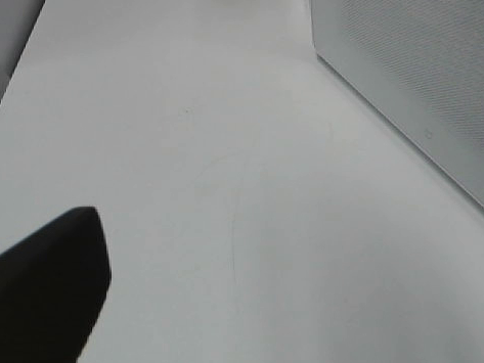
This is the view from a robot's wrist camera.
[request] How far to the side of the end effector does the microwave at (x=480, y=25) lie (cm)?
[reply] 11.2 cm to the right
[request] Along the approach axis only, how far from the fingertips to the microwave at (x=480, y=25) (cm)?
[reply] 22.1 cm
[request] Vertically, in the tool's frame, how far is it from the tool tip's line to the microwave at (x=480, y=25) (cm)?
[reply] 2.3 cm up
